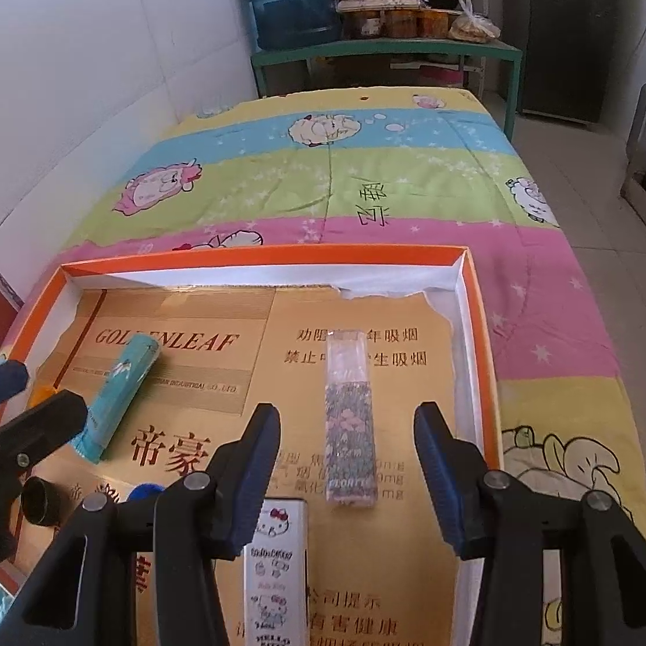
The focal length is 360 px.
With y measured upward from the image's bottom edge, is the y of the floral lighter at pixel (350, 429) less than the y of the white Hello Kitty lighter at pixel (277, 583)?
no
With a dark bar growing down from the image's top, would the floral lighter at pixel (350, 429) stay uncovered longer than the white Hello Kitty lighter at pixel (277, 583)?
no
